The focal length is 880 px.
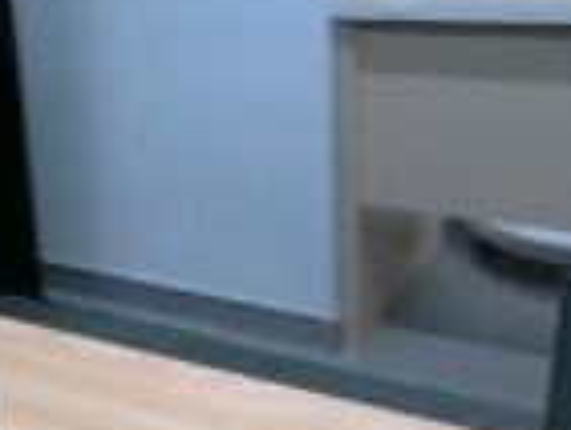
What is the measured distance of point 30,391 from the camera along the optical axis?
59.7 centimetres

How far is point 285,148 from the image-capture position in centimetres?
169.7

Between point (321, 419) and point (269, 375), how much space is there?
1.168m

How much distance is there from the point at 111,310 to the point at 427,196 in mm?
790

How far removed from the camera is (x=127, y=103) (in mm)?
1833

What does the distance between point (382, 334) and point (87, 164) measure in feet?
2.445

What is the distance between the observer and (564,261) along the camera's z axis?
6.552 feet

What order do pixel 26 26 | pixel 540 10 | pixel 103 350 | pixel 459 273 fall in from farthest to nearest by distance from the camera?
pixel 459 273 > pixel 26 26 > pixel 540 10 > pixel 103 350

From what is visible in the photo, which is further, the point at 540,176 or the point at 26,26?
the point at 26,26

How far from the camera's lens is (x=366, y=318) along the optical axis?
181.7cm

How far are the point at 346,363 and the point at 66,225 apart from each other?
0.749 metres

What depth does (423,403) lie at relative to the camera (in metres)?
1.596

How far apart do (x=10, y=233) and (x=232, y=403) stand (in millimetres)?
1338

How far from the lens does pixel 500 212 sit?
156.4 centimetres

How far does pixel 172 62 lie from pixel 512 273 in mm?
924

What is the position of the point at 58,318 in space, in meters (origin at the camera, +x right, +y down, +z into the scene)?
(-0.513, 0.233, 1.934)

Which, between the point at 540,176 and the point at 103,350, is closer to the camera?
the point at 103,350

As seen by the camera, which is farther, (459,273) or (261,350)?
(459,273)

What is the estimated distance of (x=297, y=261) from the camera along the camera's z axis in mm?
1776

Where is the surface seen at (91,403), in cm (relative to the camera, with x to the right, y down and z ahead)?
(-13.2, 12.8, 58.0)

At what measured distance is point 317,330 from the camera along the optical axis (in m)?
1.797

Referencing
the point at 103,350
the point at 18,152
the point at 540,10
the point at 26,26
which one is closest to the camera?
the point at 103,350

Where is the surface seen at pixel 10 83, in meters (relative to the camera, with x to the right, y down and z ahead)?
(-0.531, -0.253, 1.661)
